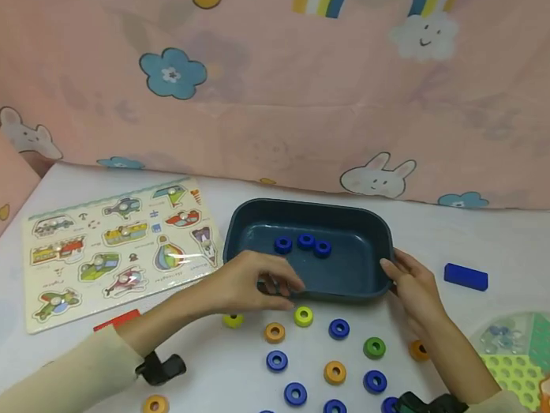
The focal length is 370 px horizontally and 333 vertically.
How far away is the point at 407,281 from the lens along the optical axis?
0.479m

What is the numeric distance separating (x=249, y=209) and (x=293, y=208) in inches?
2.97

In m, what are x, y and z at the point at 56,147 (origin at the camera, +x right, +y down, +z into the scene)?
(-0.397, -0.119, 0.670)

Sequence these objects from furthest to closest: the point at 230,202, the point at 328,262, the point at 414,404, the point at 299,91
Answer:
the point at 230,202, the point at 328,262, the point at 299,91, the point at 414,404

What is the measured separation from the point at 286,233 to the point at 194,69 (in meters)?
0.309

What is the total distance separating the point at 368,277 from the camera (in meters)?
0.579

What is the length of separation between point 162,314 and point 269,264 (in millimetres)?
127

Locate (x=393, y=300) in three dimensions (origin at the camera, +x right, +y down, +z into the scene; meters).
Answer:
(0.181, 0.160, 0.575)

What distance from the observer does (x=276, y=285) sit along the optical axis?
1.566 ft

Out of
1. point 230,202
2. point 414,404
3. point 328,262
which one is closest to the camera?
point 414,404

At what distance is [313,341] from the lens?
528 mm

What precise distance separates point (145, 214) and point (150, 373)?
12.52 inches

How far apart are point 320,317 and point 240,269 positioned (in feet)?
0.647

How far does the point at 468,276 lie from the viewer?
60.0cm

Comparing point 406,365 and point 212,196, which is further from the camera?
point 212,196

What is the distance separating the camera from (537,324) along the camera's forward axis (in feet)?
1.782

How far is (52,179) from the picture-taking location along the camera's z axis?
690 millimetres

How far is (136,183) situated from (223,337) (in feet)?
1.166

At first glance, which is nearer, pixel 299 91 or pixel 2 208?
pixel 299 91

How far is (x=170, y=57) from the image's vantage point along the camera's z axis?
1.513 feet

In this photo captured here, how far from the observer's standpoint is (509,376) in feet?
1.628

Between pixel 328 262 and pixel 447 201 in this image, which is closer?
pixel 328 262

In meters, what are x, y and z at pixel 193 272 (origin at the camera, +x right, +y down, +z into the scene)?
(-0.127, 0.115, 0.582)
